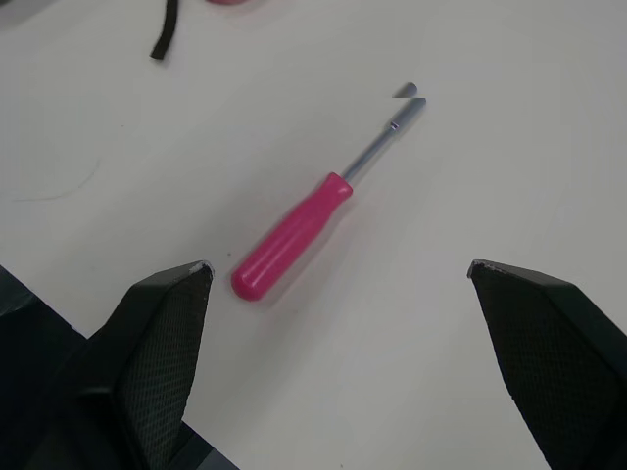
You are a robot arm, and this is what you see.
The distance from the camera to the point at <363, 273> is 8.8 inches.
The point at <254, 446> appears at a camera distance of 7.6 inches.
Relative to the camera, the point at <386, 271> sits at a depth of 8.9 inches.
